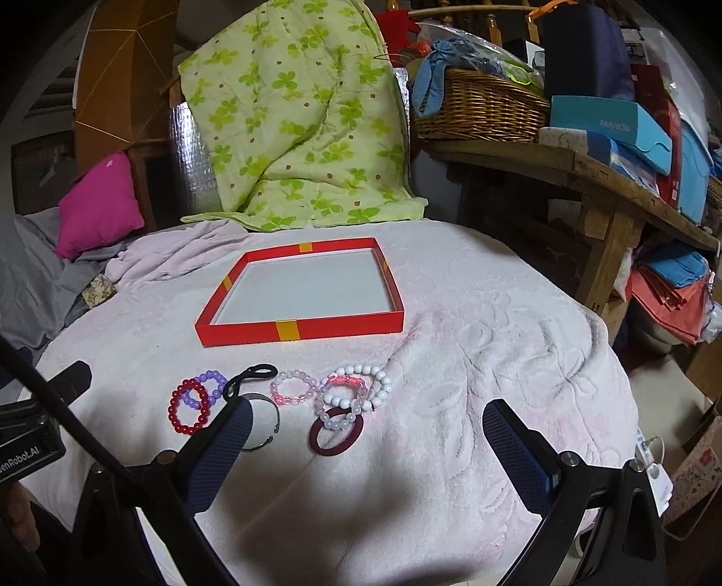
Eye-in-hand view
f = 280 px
Tell me the distance from the viewpoint to the wicker basket near x=479, y=106. 0.530 metres
At what distance from the camera does the point at x=354, y=363 appear? 0.293 metres
Which sits further from the lens, the shallow red box near x=253, y=331 or the point at x=238, y=299? The point at x=238, y=299
What's the range from the camera to the point at x=339, y=436? 0.221 metres
So how far away from us is the point at x=210, y=490 in this picture? 0.065 metres
